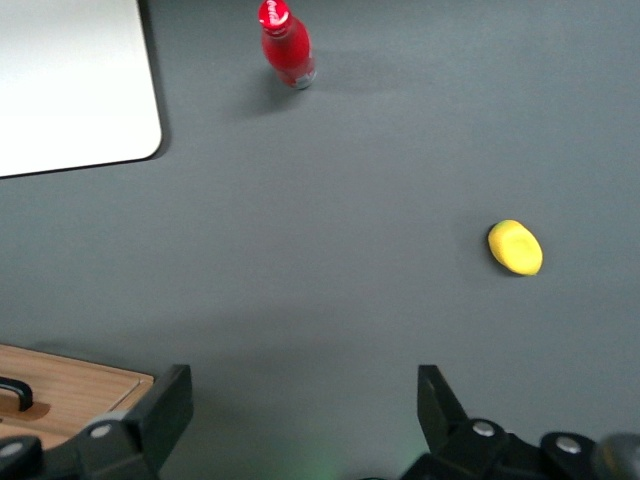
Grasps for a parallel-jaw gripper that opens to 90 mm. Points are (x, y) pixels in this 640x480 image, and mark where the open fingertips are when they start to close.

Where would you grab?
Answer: [[495, 276], [536, 226]]

